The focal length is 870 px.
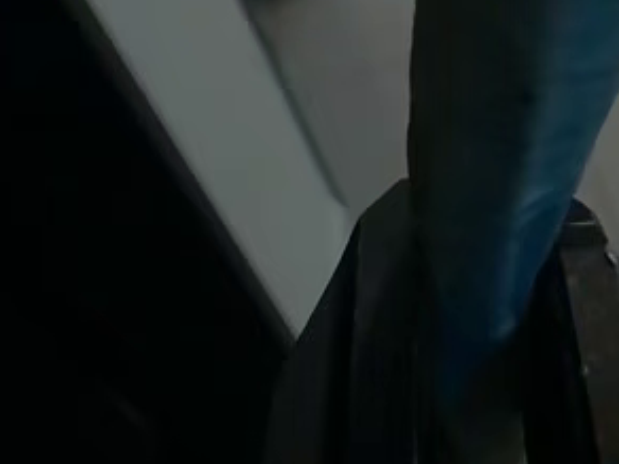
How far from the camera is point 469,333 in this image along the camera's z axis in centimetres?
7.8

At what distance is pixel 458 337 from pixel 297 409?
1.6 cm

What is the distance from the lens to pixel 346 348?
0.076m

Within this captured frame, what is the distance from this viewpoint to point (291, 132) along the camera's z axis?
102.1 cm

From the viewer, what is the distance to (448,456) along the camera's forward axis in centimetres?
9.1

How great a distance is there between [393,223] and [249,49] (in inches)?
35.45

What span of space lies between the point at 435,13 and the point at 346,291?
1.15 inches

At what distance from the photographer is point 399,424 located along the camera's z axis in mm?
69

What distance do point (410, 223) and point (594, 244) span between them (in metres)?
0.018

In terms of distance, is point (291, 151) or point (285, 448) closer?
point (285, 448)

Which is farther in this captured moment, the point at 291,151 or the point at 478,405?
the point at 291,151

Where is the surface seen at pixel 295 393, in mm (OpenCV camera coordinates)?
(-1, 13, 73)

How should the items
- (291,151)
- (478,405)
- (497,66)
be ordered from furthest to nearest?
(291,151) > (478,405) > (497,66)

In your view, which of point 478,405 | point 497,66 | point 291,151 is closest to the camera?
point 497,66

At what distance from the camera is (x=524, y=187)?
65mm

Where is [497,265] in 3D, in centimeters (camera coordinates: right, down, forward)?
(1.6, 0.3, 7.1)

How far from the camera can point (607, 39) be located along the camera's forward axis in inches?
2.26

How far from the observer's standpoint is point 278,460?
0.230 feet

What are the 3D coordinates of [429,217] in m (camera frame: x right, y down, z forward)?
(0.010, -0.001, 0.072)

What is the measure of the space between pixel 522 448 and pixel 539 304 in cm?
2.1

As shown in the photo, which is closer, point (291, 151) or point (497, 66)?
point (497, 66)

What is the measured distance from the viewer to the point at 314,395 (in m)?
0.072

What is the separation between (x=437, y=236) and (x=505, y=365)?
1.7 centimetres
